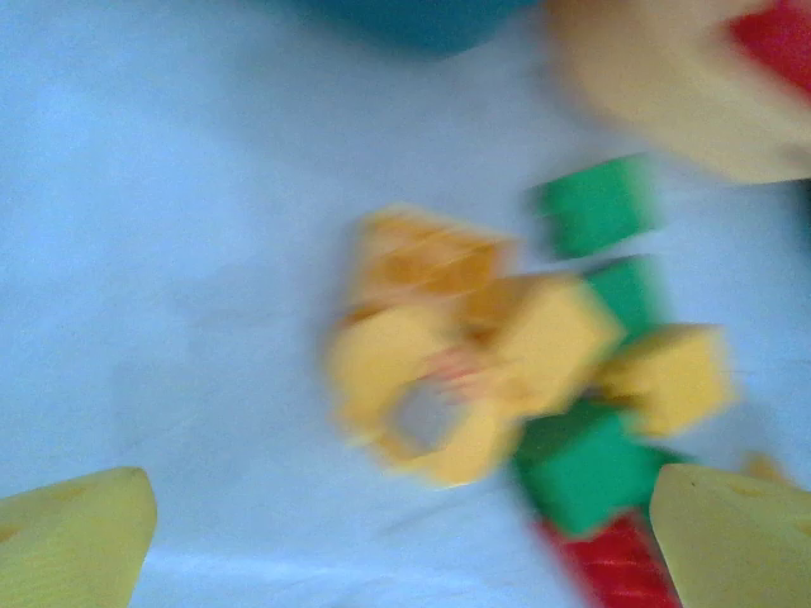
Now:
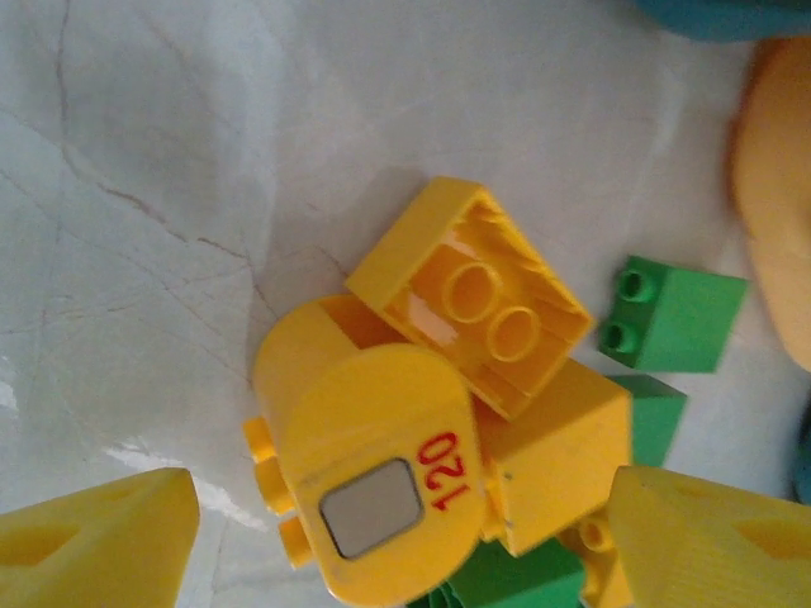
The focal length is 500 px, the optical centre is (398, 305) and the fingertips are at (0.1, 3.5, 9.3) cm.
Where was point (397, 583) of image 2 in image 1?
[478, 459]
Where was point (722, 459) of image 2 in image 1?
[760, 287]
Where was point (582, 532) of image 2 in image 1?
[621, 387]
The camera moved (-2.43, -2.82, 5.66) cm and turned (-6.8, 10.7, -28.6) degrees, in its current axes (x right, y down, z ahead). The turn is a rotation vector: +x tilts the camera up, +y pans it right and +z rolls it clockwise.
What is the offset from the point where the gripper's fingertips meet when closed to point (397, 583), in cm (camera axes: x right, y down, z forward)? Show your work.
In image 1: (478, 459)
Lens distortion: small
With the camera's turn undone = (478, 459) rotated by (6.8, -10.7, 28.6) degrees = (320, 394)
Disparity in y = 394 − 583 = -189 px
Pixels from centre = 394 − 305 = 89 px
Depth = (focal length × move down − pixels from centre × move ahead) / disparity = (500 × (-2.82) − 89 × 5.66) / (-189) = (-1410 − 503.74) / (-189) = -1913.74 / (-189) = 10.1 cm
Right of the camera = (x − centre x) × depth / focal length = (397 − 398) × 10.1 / 500 = 0.0 cm
Down from the camera = (y − centre y) × depth / focal length = (583 − 305) × 10.1 / 500 = 5.6 cm
Offset = (right, down, depth) − fingertips = (0.0, 5.6, 10.1) − (0.1, 3.5, 9.3) = (-0.1, 2.1, 0.8) cm
Between the fingers? no
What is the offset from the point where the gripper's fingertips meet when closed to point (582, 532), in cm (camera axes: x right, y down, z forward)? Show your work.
In image 1: (621, 387)
Lens distortion: small
With the camera's turn undone = (621, 387) rotated by (6.8, -10.7, 28.6) degrees = (470, 394)
Disparity in y = 394 − 532 = -138 px
Pixels from centre = 394 − 305 = 89 px
Depth = (focal length × move down − pixels from centre × move ahead) / disparity = (500 × (-2.82) − 89 × 5.66) / (-138) = (-1410 − 503.74) / (-138) = -1913.74 / (-138) = 13.9 cm
Right of the camera = (x − centre x) × depth / focal length = (582 − 398) × 13.9 / 500 = 5.1 cm
Down from the camera = (y − centre y) × depth / focal length = (532 − 305) × 13.9 / 500 = 6.3 cm
Offset = (right, down, depth) − fingertips = (5.1, 6.3, 13.9) − (0.1, 3.5, 9.3) = (5.0, 2.8, 4.6) cm
Between the fingers? no
